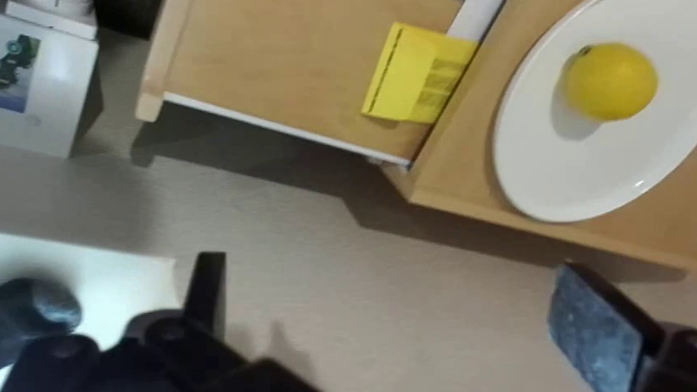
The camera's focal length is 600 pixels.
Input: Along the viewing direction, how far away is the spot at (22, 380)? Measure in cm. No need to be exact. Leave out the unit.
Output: 9
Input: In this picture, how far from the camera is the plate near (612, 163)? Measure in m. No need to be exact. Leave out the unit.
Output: 0.70
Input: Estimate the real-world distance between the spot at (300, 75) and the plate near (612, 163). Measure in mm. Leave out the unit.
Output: 372
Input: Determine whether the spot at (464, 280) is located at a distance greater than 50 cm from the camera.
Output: yes
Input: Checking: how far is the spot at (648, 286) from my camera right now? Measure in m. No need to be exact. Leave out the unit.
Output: 1.01
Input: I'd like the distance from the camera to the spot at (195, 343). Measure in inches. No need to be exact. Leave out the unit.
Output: 4
